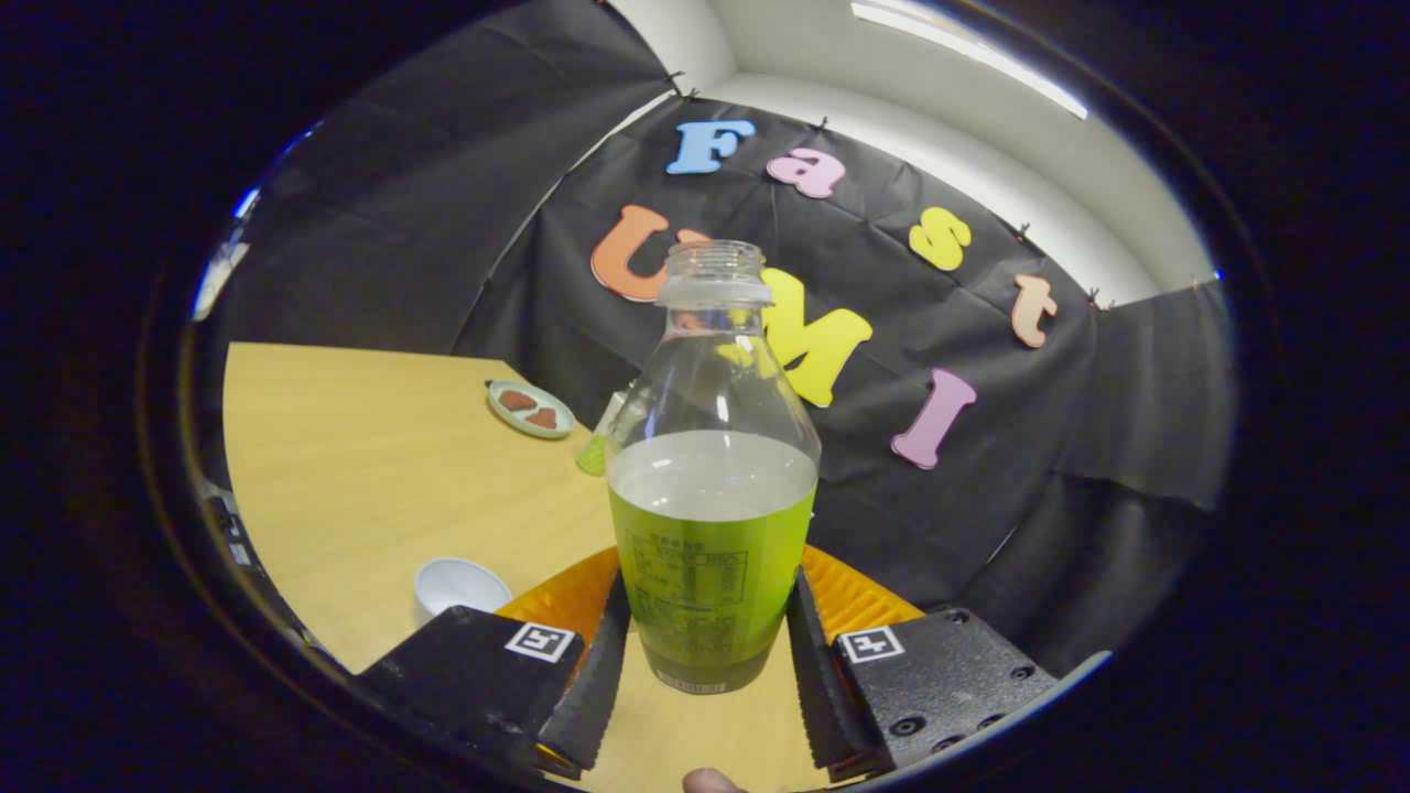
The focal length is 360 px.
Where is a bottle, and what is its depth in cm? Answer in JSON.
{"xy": [712, 449], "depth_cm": 9.2}
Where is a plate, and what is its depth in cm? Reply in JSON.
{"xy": [501, 387], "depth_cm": 67.0}
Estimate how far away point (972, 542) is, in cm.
67.1
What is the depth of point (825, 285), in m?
0.814
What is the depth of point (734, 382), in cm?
9.9
